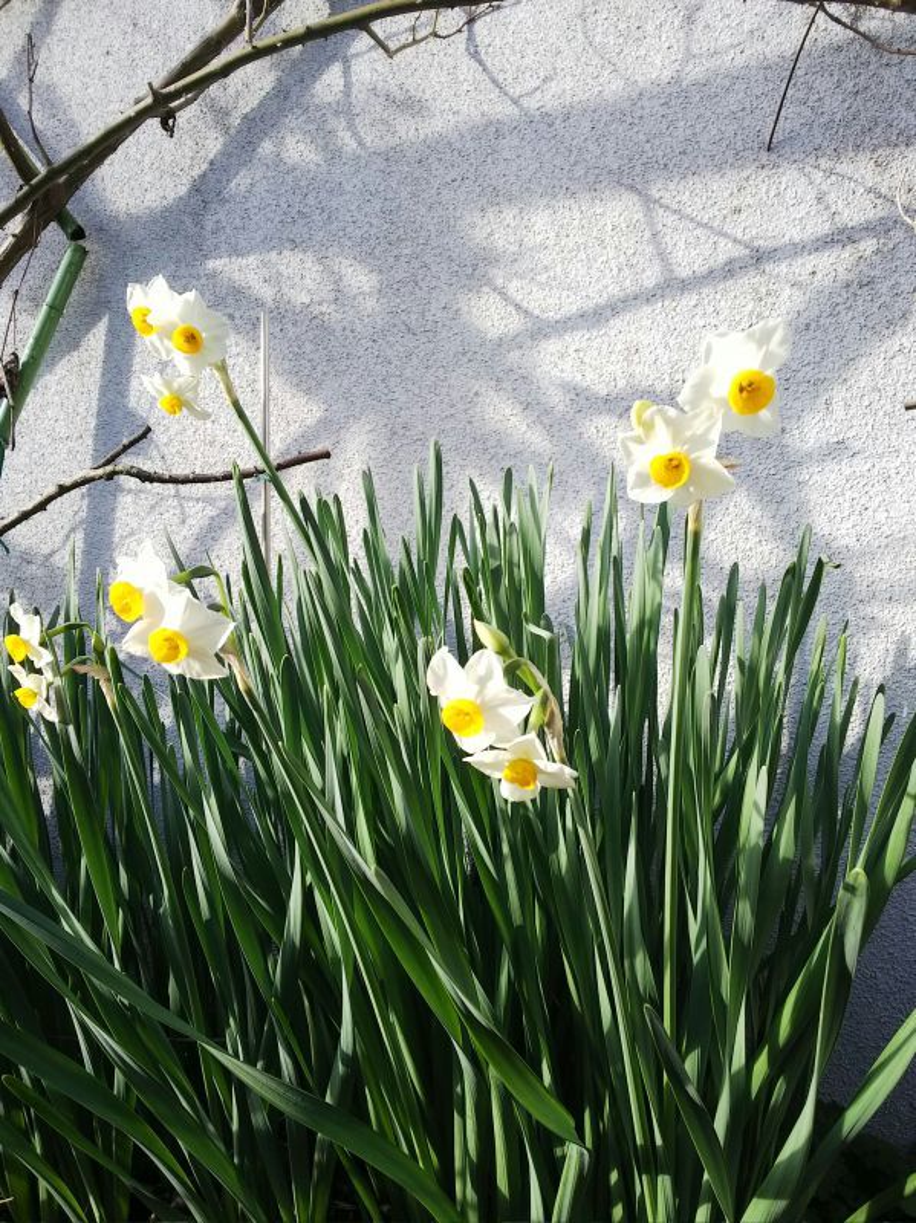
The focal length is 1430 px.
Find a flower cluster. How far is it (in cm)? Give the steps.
Pixel: (705, 418)
Endpoints: (636, 500), (785, 326)
Apparent size = sqrt((785 - 636)^2 + (500 - 326)^2) = 229 px
Physical size ≈ 11.0 cm
Depth = focal length * physical size / apparent size = 1430 * 11.0 / 229 = 68.7 cm
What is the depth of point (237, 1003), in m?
0.988
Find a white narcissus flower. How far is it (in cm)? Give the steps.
Pixel: (740, 378)
Endpoints: (722, 422), (771, 320)
Apparent size = sqrt((771 - 722)^2 + (422 - 320)^2) = 113 px
Physical size ≈ 5.5 cm
Depth = focal length * physical size / apparent size = 1430 * 5.5 / 113 = 69.6 cm
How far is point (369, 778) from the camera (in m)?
0.958
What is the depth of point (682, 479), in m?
0.686
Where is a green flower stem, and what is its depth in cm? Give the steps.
Pixel: (676, 795)
Endpoints: (672, 1153), (695, 502)
Apparent size = sqrt((695 - 672)^2 + (1153 - 502)^2) = 651 px
Physical size ≈ 33.9 cm
Depth = focal length * physical size / apparent size = 1430 * 33.9 / 651 = 74.5 cm
